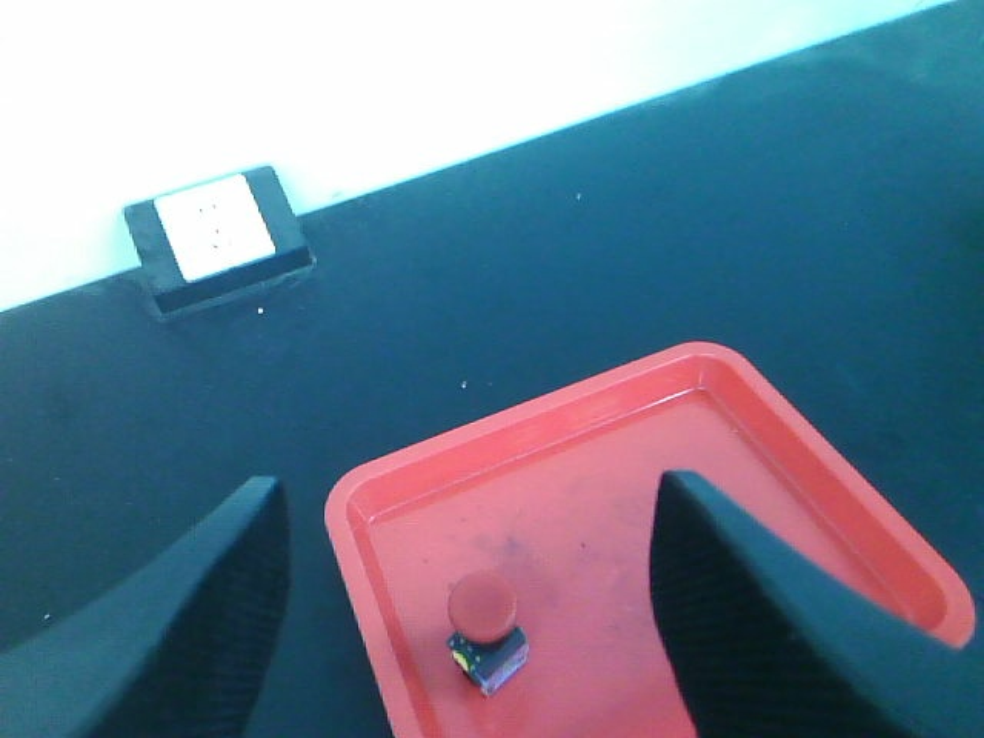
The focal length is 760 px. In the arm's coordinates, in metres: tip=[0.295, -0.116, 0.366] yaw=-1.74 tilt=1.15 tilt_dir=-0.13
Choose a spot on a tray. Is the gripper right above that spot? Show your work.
Tray: at (538, 492)
Going straight down, the gripper lands: below the picture
Error right in the picture: about 0.028 m
Error up in the picture: about 0.231 m
Picture right, in the arm's axes = (cos(yaw), sin(yaw)) = (cos(-1.74), sin(-1.74)) = (-0.168, -0.986)
Picture up, in the arm's axes = (-sin(yaw), cos(yaw)) = (0.986, -0.168)
Move = error right * picture right + error up * picture up = 0.028 * (-0.168, -0.986) + 0.231 * (0.986, -0.168) = (0.223, -0.066) m
Target = tip + move = (0.295, -0.116) + (0.223, -0.066) = (0.518, -0.182) m
Distance to move = sqrt(0.223^2 + (-0.066)^2) = 0.233 m
Lined up (within 0.02 m)? 0.233 >= 0.02, so no
